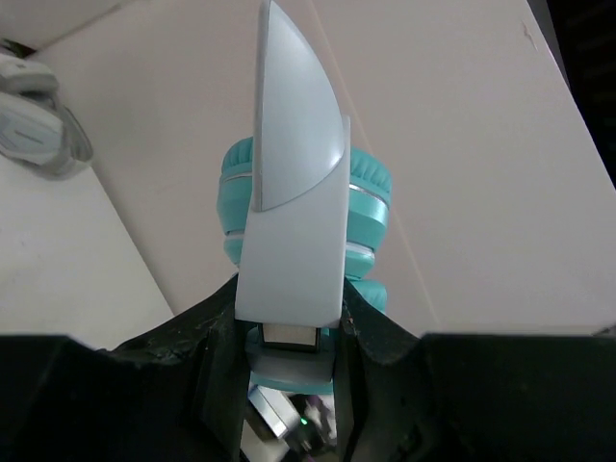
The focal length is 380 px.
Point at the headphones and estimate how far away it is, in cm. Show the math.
Position in the image: (41, 134)
Edge pixels: (46, 66), (46, 174)
Apparent span = 174 - 66 = 108 px
True span ≈ 17.3 cm
Distance = focal length × true span / apparent span = 380 × 17.3 / 108 = 60.9 cm
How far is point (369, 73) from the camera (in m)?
0.72
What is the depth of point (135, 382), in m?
0.04
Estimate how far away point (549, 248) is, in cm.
77.7
